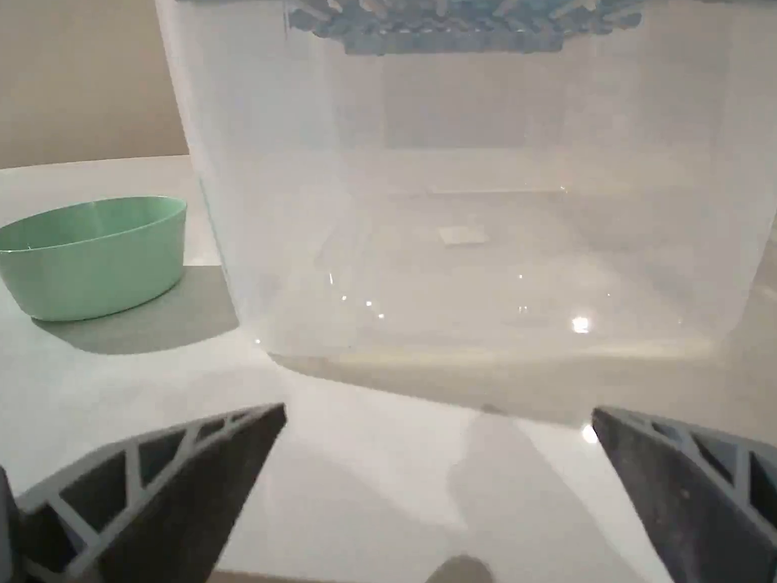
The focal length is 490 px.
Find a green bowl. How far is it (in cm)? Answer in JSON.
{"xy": [88, 257], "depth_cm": 22.8}
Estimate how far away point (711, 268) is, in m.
0.198
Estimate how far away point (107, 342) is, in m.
0.229
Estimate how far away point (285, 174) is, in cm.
17.4
